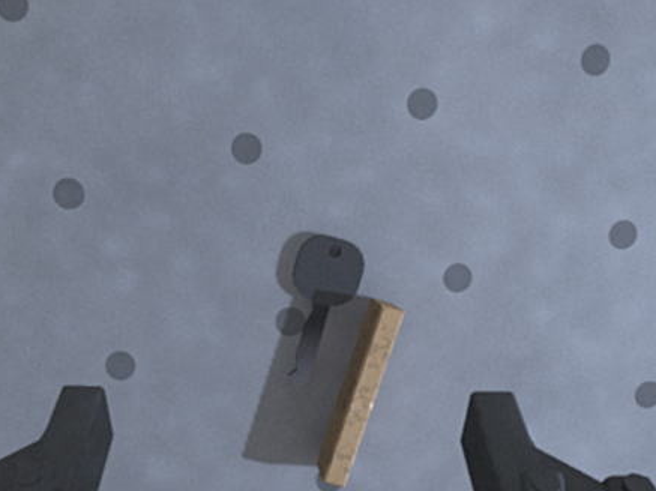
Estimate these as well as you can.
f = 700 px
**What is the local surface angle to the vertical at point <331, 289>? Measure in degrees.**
approximately 90 degrees

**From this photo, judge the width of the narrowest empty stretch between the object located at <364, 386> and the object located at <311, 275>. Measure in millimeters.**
approximately 6 millimeters

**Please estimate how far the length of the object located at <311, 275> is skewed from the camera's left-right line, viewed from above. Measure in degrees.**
approximately 74 degrees

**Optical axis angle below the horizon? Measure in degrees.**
approximately 80 degrees

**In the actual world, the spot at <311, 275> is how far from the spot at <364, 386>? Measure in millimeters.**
approximately 38 millimeters

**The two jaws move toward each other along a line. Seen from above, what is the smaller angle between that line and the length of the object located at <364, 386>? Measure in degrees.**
approximately 73 degrees

